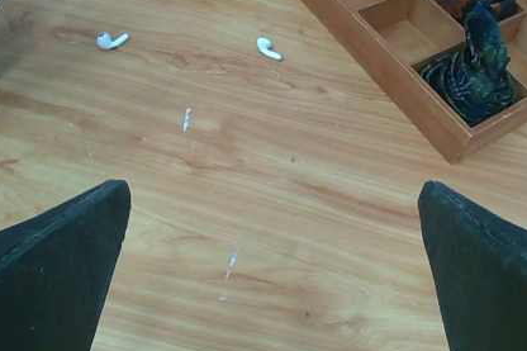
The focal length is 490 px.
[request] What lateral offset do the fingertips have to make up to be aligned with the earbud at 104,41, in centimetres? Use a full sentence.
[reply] The side-to-side move that centers the gripper on the earbud at 104,41 is 18.7 cm left.
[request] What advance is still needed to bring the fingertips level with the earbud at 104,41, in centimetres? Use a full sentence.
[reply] The earbud at 104,41 lies ahead of the gripper tips, along the gripper axis, by 31.1 cm.
